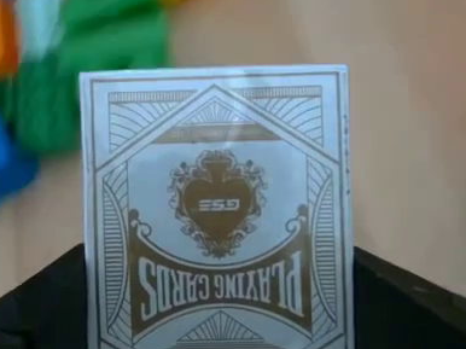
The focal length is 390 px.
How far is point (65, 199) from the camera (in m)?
0.229
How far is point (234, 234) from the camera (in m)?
0.097
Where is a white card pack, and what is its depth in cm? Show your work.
Pixel: (220, 236)
Endpoints: (86, 244), (351, 236)
Size in the image = sqrt((351 - 86)^2 + (244 - 236)^2) = 265 px
Actual size ≈ 6.6 cm
Depth = focal length * actual size / size in the image = 390 * 6.6 / 265 = 9.7 cm
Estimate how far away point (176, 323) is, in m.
0.094
